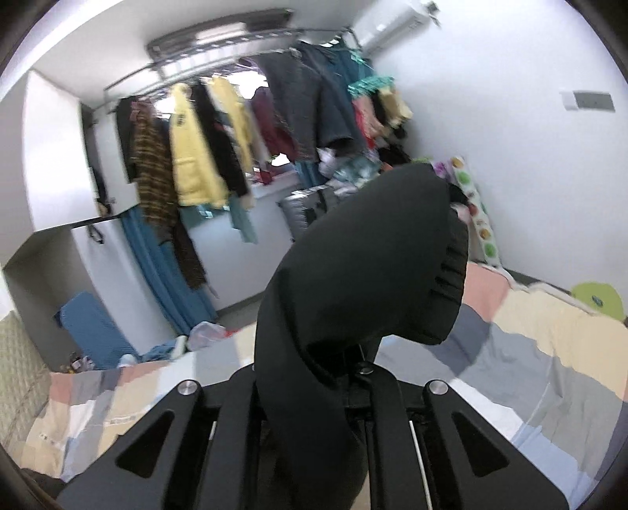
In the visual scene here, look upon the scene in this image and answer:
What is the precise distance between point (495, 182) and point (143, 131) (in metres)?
1.996

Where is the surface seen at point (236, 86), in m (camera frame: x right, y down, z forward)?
(-0.398, -0.922, 1.011)

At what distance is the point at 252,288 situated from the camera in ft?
7.476

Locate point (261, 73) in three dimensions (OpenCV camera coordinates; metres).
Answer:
(-0.288, -1.075, 1.082)

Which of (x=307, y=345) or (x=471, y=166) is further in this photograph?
(x=471, y=166)

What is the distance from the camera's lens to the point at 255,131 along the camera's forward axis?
1.316 metres

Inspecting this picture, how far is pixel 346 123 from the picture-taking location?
47.66 inches

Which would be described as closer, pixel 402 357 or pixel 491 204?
pixel 402 357

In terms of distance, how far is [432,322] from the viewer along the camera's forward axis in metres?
0.098

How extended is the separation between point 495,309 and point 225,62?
72.21 inches

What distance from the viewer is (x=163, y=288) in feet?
5.935

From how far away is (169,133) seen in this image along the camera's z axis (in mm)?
937

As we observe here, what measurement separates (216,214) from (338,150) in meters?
1.006

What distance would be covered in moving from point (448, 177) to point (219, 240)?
192.7 cm

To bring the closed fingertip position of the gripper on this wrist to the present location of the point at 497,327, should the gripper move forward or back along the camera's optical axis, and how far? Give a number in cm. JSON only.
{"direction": "forward", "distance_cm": 29.0}

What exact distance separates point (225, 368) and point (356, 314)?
71.1 centimetres

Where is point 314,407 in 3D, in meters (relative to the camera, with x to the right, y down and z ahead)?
(0.001, 0.046, 0.064)

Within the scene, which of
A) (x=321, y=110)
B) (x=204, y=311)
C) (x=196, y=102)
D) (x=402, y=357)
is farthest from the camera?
(x=204, y=311)

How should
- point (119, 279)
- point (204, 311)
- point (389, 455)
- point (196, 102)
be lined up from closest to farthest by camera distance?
point (389, 455)
point (196, 102)
point (119, 279)
point (204, 311)

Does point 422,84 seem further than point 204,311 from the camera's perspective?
No

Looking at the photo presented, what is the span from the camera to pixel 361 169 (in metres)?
1.751

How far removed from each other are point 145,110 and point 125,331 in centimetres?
129.3

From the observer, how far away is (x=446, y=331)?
9.8cm

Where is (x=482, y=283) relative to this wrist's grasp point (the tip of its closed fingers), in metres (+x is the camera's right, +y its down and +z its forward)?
(0.484, 0.032, 0.427)

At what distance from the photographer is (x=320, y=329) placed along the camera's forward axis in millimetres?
78

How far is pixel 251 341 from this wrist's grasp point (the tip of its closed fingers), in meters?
0.697

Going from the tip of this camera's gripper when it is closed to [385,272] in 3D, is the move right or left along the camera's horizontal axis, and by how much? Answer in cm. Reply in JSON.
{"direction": "right", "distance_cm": 2.4}
